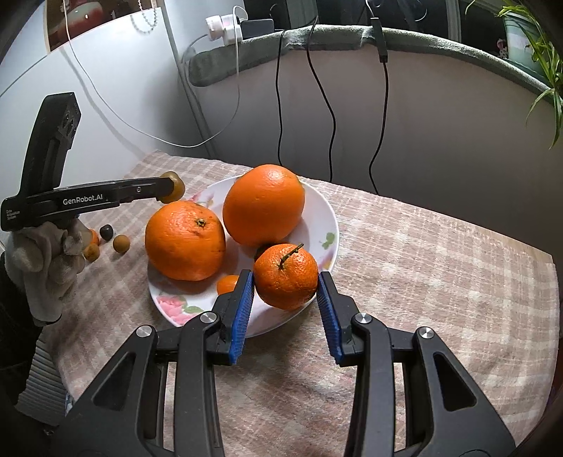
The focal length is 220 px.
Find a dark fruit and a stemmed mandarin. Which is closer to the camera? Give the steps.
Dark fruit: pixel (106, 231), depth ≈ 25.9 cm
Stemmed mandarin: pixel (286, 276), depth ≈ 10.5 cm
Depths: 10.5 < 25.9
Answer: stemmed mandarin
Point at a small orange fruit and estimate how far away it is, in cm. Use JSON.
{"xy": [228, 284], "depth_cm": 15.9}
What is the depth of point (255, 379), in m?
0.128
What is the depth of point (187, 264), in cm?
15.4
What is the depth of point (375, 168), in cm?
34.8
